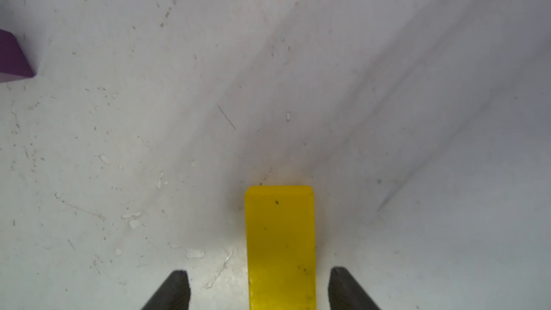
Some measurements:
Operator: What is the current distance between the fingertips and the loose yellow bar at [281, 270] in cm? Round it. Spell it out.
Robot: two centimetres
